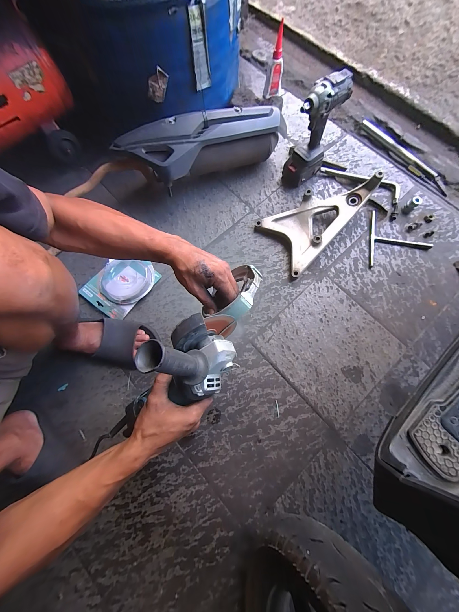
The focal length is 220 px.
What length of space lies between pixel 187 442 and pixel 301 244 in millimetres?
613

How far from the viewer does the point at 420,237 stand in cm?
67.3

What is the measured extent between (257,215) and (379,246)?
380mm

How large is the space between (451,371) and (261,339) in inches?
14.27

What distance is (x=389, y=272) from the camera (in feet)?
2.111

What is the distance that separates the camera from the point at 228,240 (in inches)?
26.76

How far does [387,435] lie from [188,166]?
72.7cm

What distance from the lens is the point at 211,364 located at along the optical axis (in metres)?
0.307

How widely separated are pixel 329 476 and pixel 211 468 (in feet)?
0.899

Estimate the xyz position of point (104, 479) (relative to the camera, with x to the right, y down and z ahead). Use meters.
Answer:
(-0.168, 0.233, 0.285)

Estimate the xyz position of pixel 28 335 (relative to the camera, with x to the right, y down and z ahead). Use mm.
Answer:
(-265, 40, 284)

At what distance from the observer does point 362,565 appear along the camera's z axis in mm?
249

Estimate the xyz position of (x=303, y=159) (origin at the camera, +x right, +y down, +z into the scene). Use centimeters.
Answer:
(21.9, -43.6, 66.8)

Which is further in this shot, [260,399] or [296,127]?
[296,127]

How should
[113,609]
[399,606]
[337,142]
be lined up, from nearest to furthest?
[399,606] → [113,609] → [337,142]

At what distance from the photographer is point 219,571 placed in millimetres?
448

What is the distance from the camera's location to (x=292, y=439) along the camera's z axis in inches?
20.49

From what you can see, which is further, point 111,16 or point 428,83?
point 428,83

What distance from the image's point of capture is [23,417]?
494mm

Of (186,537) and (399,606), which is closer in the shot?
(399,606)

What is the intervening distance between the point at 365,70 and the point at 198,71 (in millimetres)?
750

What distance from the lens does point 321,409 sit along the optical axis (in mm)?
541

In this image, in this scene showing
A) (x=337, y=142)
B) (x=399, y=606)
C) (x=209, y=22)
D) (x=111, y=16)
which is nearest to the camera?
(x=399, y=606)
